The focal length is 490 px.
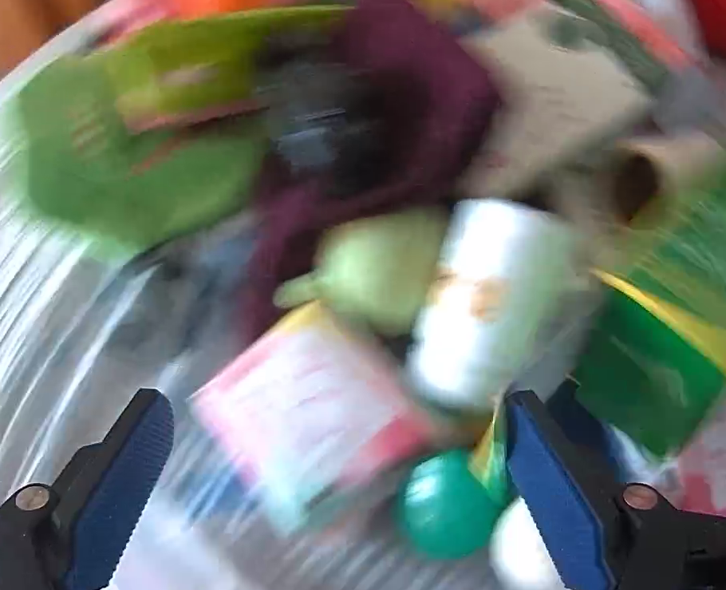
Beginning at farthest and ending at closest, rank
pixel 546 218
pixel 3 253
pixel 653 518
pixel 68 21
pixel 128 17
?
pixel 68 21 → pixel 3 253 → pixel 128 17 → pixel 546 218 → pixel 653 518

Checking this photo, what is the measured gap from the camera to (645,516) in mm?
68

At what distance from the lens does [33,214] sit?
283 mm

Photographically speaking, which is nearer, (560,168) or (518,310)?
(518,310)

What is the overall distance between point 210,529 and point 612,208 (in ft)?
0.81

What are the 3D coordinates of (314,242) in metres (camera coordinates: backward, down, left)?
(-0.211, -0.023, 0.021)

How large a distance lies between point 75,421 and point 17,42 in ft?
3.06

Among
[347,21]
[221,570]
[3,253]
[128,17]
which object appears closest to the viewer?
[221,570]

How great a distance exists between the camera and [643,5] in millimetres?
297

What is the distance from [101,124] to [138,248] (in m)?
0.10

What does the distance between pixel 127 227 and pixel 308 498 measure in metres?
0.22

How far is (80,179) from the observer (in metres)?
0.29

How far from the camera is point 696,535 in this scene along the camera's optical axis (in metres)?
0.06

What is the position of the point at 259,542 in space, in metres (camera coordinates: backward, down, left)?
(-0.199, 0.113, 0.045)

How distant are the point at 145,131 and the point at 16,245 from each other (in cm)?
15.4

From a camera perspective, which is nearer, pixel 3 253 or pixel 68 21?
pixel 3 253

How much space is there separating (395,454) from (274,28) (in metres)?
0.25

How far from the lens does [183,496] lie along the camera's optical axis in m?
0.21

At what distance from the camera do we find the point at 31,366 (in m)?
0.26

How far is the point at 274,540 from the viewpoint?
7.85 inches

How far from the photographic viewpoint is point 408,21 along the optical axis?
208 mm

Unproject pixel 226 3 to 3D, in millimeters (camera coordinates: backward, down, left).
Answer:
(-294, -205, 95)
